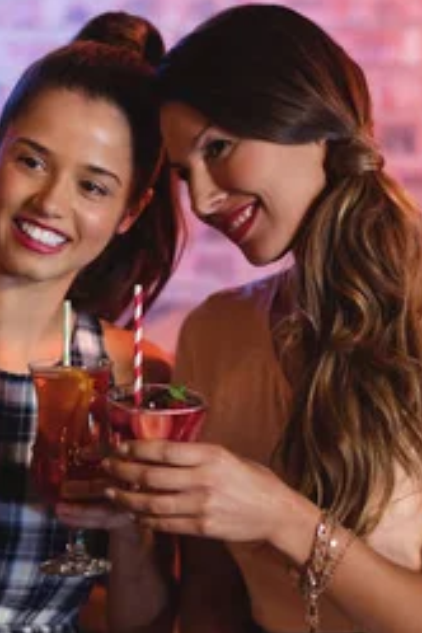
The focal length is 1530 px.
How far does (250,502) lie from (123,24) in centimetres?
83

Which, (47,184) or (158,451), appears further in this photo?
(47,184)

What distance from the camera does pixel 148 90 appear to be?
2.04 meters

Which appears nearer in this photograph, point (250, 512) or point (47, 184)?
point (250, 512)

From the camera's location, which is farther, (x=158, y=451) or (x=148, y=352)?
(x=148, y=352)

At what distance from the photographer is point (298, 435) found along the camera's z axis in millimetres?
1870

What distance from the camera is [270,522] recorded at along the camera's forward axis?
167 cm

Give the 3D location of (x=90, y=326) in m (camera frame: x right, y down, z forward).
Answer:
(-0.17, 0.01, 2.18)

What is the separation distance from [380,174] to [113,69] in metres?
0.38

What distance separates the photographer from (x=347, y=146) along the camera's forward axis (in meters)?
1.88

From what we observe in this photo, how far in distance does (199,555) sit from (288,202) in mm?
488

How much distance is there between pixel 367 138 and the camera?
6.21 feet

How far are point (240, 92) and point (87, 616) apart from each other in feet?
4.29

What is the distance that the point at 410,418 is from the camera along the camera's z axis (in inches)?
70.8

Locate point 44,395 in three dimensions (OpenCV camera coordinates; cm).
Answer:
(-20, 9, 183)

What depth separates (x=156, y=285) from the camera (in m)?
2.30

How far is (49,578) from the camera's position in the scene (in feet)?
6.54

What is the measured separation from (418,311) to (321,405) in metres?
0.16

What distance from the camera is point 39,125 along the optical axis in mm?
1978

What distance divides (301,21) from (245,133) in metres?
0.16

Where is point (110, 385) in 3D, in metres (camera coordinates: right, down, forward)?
(-0.12, 0.09, 1.89)
